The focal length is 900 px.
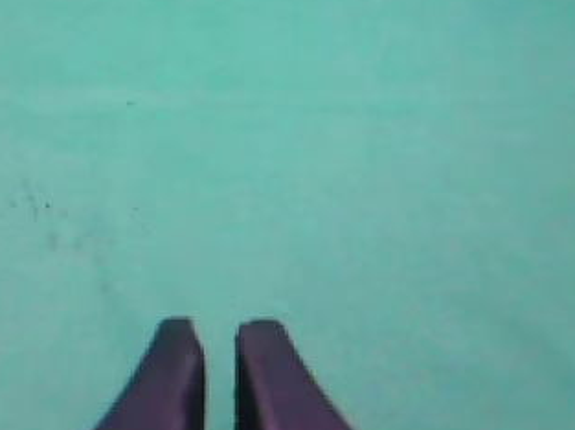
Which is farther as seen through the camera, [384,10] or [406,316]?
[384,10]

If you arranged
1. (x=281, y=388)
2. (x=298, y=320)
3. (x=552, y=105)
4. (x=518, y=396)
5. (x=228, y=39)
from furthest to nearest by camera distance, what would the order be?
(x=228, y=39)
(x=552, y=105)
(x=298, y=320)
(x=518, y=396)
(x=281, y=388)

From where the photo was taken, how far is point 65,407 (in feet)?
0.927

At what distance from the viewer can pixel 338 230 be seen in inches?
13.29

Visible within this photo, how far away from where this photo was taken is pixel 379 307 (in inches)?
12.24

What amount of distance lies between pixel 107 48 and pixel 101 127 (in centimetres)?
6.3

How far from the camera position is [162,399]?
9.3 centimetres

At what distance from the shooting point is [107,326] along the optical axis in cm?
30.5

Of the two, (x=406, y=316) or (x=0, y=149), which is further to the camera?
(x=0, y=149)

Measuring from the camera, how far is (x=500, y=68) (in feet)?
1.347

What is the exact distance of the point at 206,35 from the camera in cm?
43.6

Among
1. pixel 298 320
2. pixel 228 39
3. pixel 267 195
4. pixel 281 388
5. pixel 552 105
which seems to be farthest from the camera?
pixel 228 39

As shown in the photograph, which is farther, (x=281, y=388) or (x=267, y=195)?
(x=267, y=195)

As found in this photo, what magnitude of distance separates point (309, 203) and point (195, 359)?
0.248m

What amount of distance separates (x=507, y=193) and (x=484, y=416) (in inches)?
3.93

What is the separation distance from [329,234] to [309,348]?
0.052 metres

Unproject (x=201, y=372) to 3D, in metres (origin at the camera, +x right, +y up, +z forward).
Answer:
(-0.010, -0.018, 0.105)

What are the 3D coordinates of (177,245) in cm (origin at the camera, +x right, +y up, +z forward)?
(-4.1, -1.1, 33.3)

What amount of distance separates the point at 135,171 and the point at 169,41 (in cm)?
9.7

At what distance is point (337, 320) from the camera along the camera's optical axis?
0.307 metres

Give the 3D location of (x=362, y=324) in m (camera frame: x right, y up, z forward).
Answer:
(0.024, -0.036, 0.306)

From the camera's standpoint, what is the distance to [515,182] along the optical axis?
356 mm

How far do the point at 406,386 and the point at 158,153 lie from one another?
0.144 m
